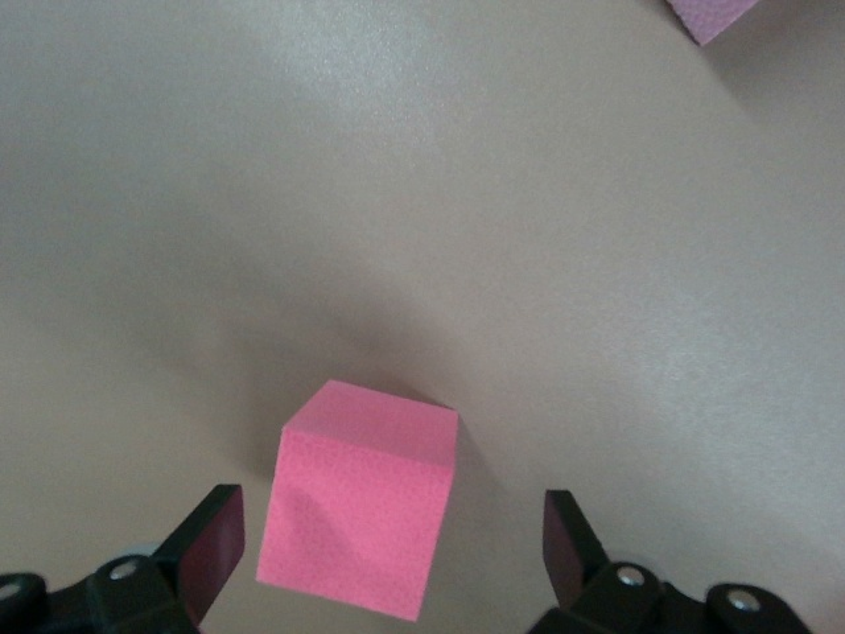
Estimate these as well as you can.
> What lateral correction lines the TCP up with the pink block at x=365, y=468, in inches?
left by 0.4 in
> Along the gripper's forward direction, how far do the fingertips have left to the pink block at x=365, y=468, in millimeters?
8 mm
